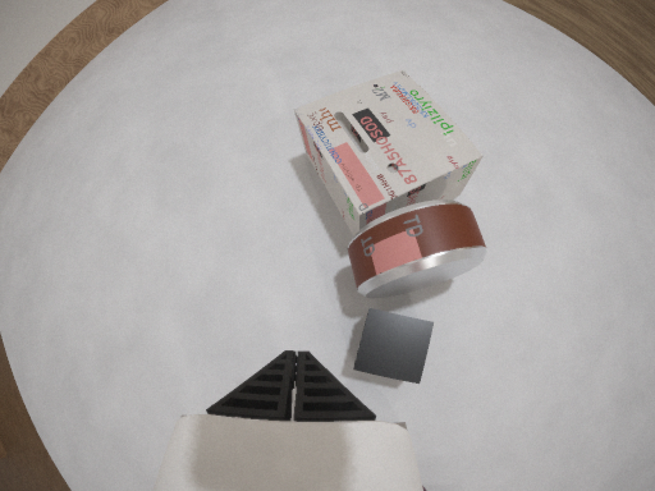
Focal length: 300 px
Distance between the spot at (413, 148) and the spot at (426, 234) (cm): 8
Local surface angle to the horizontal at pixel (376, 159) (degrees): 0
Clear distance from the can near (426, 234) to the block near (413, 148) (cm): 1
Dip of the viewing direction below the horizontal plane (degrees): 70
